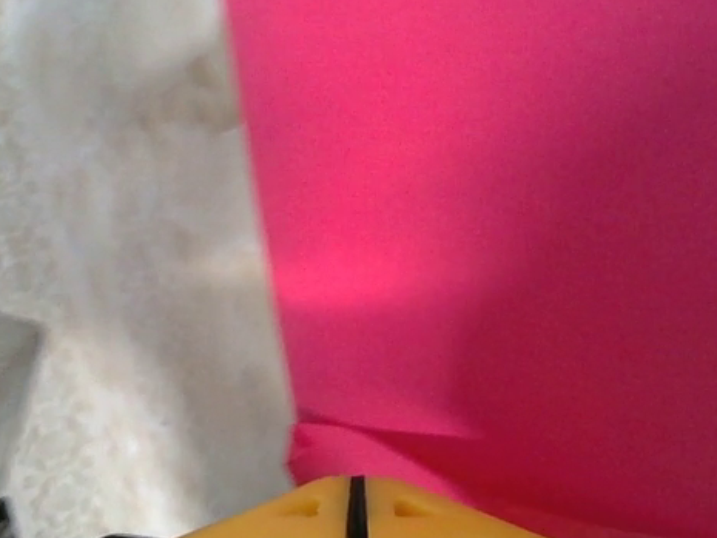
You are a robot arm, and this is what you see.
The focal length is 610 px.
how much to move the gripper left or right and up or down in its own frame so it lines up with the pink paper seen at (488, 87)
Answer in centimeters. Right: 1.9 centimeters; up: 5.9 centimeters.
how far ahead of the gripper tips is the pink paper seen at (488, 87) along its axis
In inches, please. Approximately 1.0 inches.
